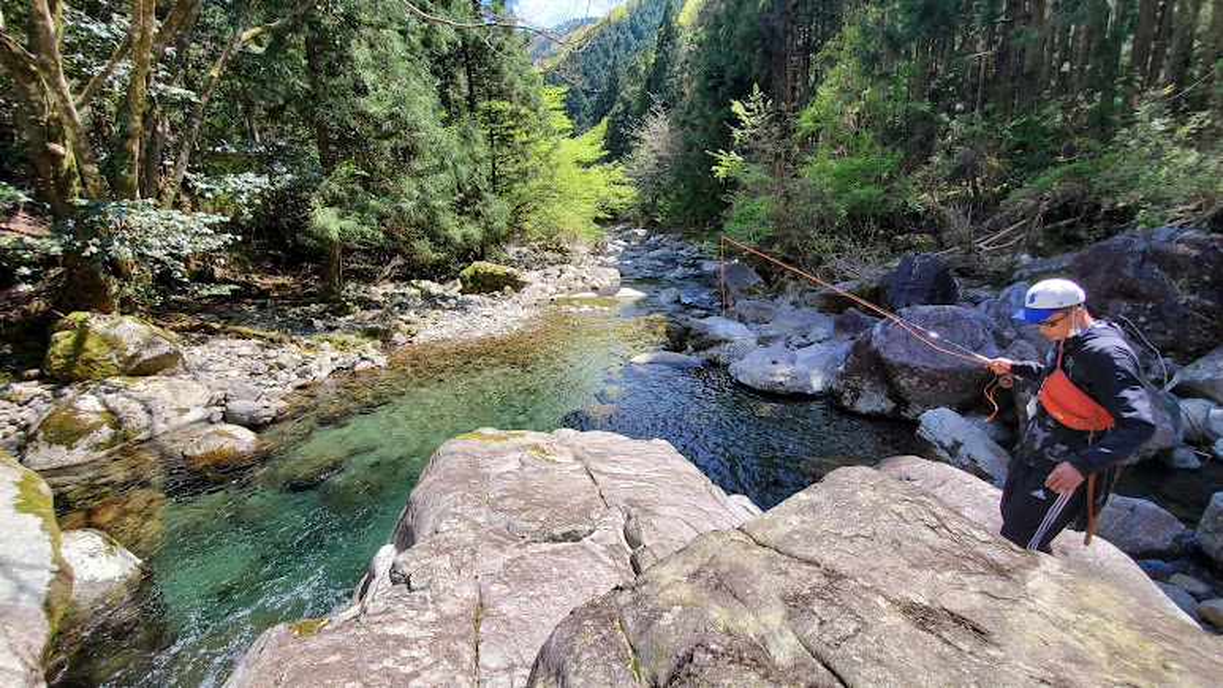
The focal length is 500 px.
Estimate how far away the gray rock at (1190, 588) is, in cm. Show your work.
Opposite edges: (1172, 575), (1211, 597)
Actual size ≈ 33.1 cm
Size in pixels = sqrt((1211 - 1172)^2 + (597 - 575)^2) = 45 px
Depth = focal length * actual size / size in pixels = 500 * 33.1 / 45 = 367.8 cm
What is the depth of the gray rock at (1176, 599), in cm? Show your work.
Opposite edges: (1154, 581), (1198, 620)
Actual size ≈ 41.0 cm
Size in pixels = sqrt((1198 - 1154)^2 + (620 - 581)^2) = 59 px
Depth = focal length * actual size / size in pixels = 500 * 41.0 / 59 = 347.5 cm
